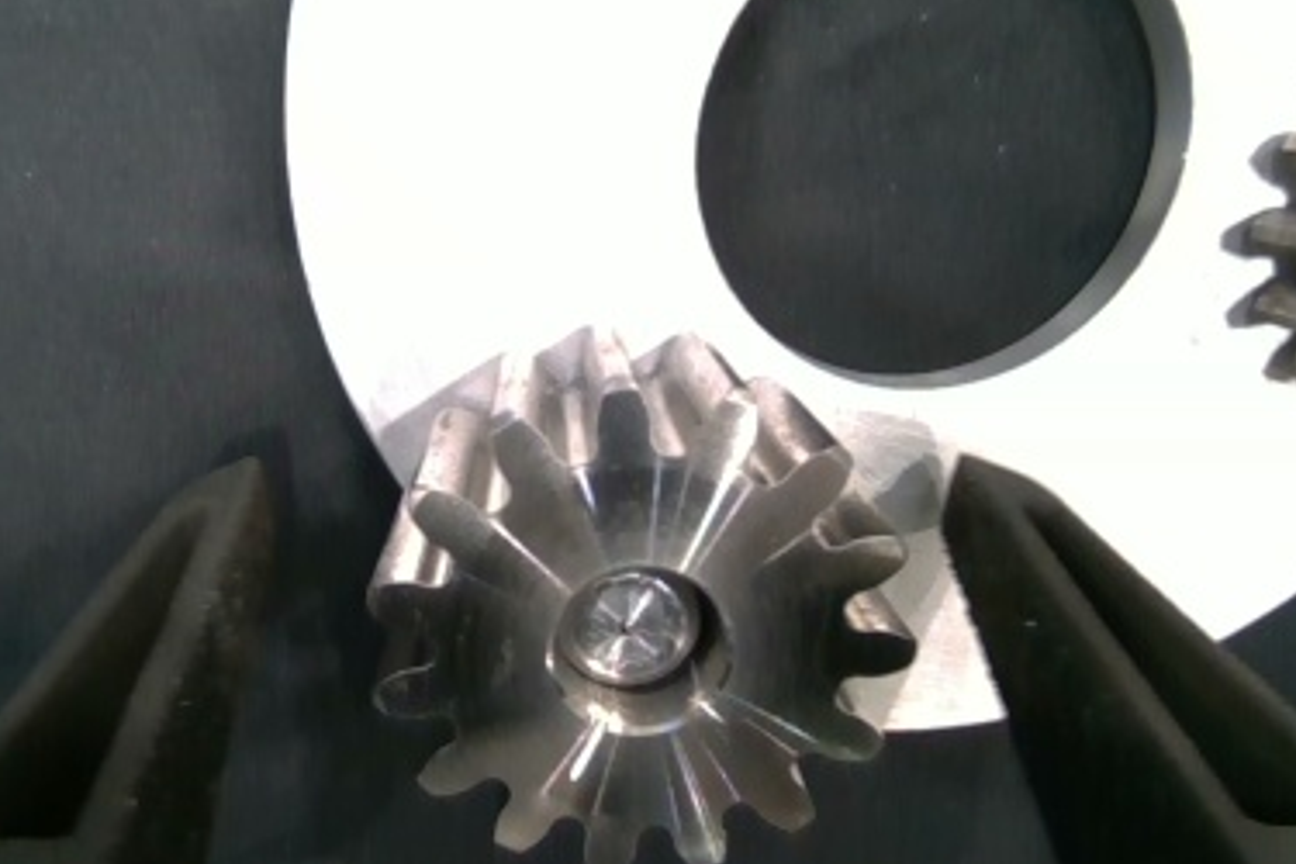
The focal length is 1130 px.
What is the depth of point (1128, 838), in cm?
8.8
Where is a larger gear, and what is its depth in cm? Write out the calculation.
Location: (637, 561)
Endpoints: (398, 515), (856, 691)
Span in pixels = sqrt((856 - 398)**2 + (691 - 515)**2) = 491 px
Physical span ~ 4.7 cm
Depth = focal length * physical span / span in pixels = 1130 * 4.7 / 491 = 10.8 cm
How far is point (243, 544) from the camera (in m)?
0.115
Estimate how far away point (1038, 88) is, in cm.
12.0
